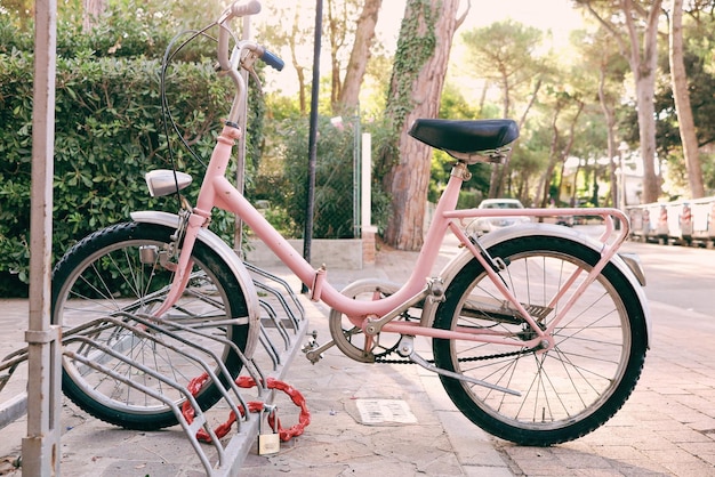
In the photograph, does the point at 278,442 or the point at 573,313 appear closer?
the point at 278,442

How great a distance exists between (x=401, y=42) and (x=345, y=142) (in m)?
3.73

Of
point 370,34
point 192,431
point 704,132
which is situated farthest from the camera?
point 704,132

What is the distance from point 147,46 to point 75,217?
2133 mm

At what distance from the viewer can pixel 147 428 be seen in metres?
2.91

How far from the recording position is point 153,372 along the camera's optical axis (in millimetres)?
2150

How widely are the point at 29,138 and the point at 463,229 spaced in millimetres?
4807

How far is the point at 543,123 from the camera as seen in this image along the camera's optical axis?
53125 mm

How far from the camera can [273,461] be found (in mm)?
2623

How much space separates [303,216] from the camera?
11.4m

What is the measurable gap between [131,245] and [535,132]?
2137 inches

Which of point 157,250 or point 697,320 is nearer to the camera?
point 157,250

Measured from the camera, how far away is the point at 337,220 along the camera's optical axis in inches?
453

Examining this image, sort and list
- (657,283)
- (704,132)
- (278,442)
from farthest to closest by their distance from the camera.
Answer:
(704,132) → (657,283) → (278,442)

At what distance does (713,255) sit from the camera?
54.6 feet

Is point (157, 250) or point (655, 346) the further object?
point (655, 346)

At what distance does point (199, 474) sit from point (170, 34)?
5.82 metres

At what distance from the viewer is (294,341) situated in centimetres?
361

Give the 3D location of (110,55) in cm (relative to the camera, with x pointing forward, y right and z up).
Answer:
(732, -252, 187)

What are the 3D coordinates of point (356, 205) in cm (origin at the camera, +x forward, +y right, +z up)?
(1109, -1, 50)

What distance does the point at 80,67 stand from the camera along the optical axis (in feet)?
20.4

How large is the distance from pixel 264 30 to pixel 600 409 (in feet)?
76.4

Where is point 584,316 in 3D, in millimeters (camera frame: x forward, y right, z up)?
(5988, 1891, -652)
